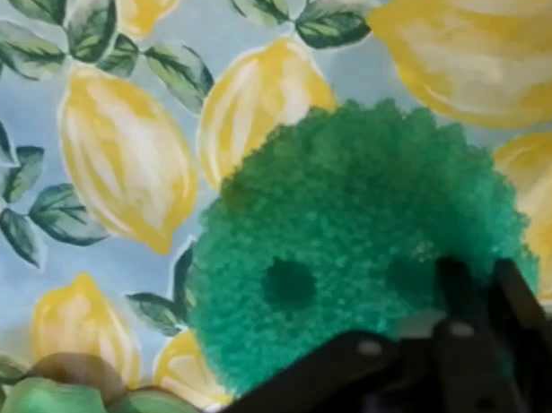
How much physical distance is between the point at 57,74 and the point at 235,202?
7.27 inches

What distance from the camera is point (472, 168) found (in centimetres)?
16.8

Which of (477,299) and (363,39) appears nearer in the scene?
(477,299)

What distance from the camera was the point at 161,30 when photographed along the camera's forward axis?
0.995 ft

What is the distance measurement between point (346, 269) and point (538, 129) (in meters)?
0.130

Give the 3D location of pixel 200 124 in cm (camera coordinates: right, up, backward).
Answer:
(-3.4, 3.7, -31.0)

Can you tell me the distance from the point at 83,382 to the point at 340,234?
261 millimetres

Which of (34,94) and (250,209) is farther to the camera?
(34,94)

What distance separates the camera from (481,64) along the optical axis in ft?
0.843

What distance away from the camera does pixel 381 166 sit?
0.546 ft

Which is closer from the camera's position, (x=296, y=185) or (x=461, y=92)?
(x=296, y=185)

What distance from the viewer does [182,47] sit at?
0.302 m

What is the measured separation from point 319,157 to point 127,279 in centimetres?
20.5

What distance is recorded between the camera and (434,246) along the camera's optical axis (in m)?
0.164

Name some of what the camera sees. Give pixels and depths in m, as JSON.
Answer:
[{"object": "sponge", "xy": [349, 216], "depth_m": 0.168}]

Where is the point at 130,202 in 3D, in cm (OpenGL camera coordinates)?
(-7.0, 0.2, -33.5)

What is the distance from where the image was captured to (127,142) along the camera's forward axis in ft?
1.071

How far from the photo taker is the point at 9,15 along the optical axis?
1.077ft
